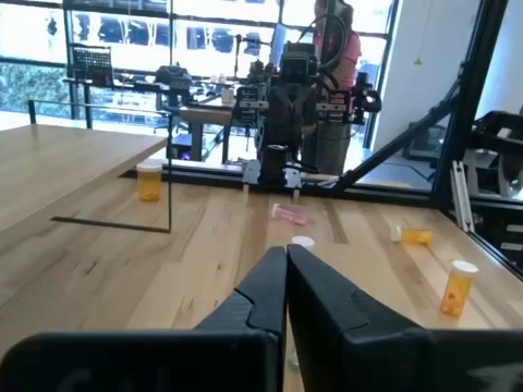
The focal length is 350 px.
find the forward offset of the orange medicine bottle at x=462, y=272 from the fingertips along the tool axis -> 0.237 metres.
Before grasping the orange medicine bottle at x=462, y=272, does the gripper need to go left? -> No.
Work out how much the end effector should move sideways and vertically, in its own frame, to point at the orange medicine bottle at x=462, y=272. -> 0.219 metres right, 0.151 metres down.
